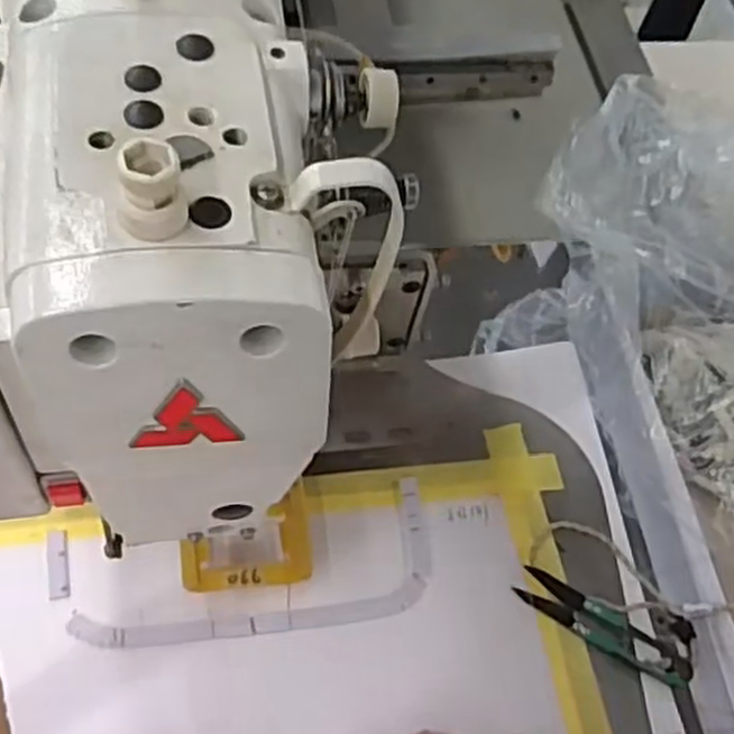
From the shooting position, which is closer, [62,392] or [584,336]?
[62,392]

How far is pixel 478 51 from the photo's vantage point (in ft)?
2.13

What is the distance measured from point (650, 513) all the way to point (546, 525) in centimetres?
8.3

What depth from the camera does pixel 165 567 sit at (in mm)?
456

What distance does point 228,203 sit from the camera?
0.26 metres

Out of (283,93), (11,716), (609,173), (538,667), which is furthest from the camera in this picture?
(609,173)

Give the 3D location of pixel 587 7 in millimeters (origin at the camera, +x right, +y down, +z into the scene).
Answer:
(197, -319, 816)

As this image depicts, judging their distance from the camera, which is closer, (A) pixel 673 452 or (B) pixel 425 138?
(A) pixel 673 452

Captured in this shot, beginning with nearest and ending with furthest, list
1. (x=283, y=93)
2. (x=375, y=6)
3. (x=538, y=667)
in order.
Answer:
(x=283, y=93) < (x=538, y=667) < (x=375, y=6)

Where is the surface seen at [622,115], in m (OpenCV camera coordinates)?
(0.146, -0.141, 0.513)

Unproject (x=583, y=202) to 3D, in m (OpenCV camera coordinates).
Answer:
(0.125, -0.093, 0.511)

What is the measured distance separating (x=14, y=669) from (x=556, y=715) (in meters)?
0.29

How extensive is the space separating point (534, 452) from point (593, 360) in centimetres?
7.9

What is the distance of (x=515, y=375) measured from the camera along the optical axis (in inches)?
21.82

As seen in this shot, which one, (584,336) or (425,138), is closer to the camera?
(584,336)

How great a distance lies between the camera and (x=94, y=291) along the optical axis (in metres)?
0.24

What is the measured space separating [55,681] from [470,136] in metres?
0.52

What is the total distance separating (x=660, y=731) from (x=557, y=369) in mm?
228

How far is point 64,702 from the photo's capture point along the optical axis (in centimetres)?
40.5

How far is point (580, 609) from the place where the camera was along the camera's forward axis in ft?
1.54

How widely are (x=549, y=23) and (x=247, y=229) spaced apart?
616 mm

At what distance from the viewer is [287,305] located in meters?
0.25

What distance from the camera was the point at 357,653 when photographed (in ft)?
1.45
